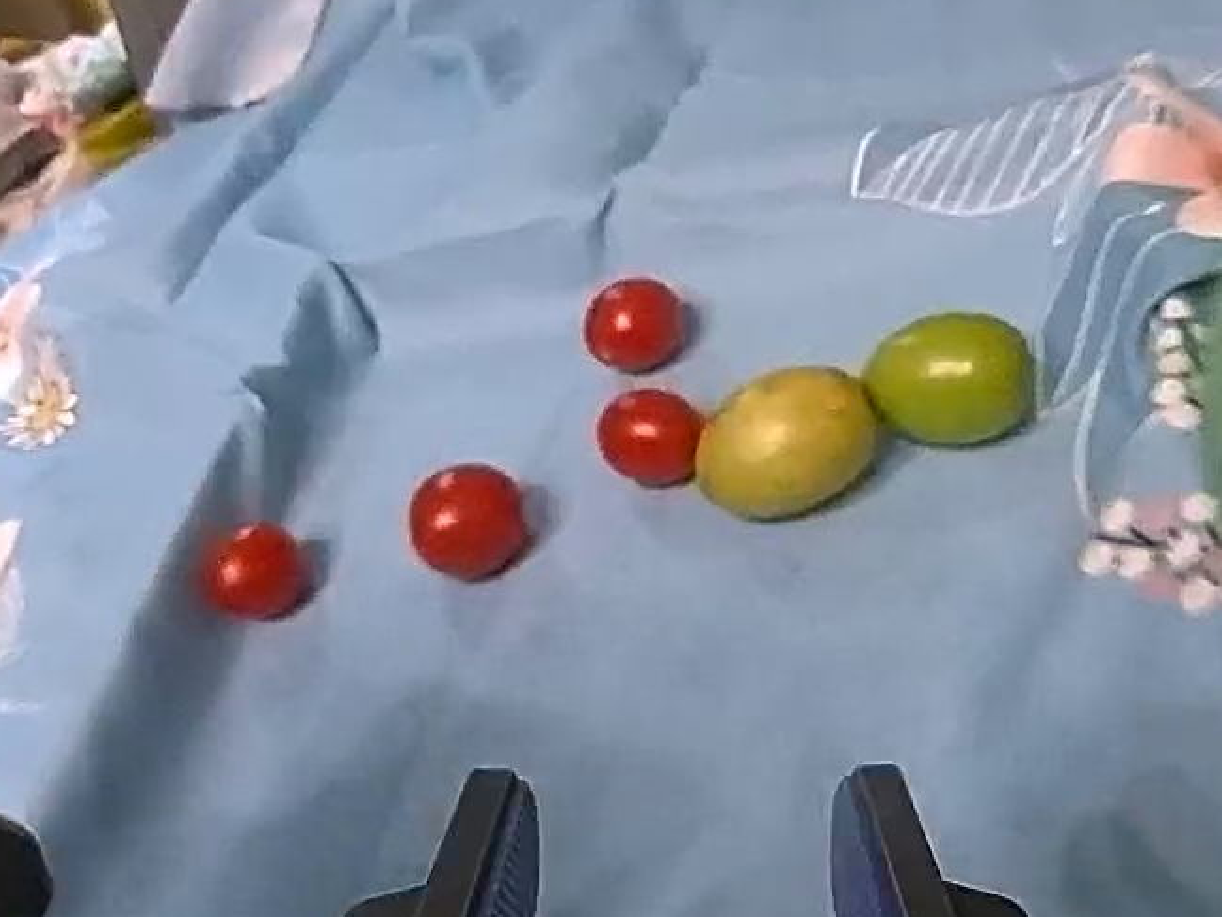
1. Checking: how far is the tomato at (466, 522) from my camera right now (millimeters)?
300 millimeters.
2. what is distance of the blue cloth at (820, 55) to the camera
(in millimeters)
453 millimeters.
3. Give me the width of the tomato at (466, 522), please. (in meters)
0.031 meters.
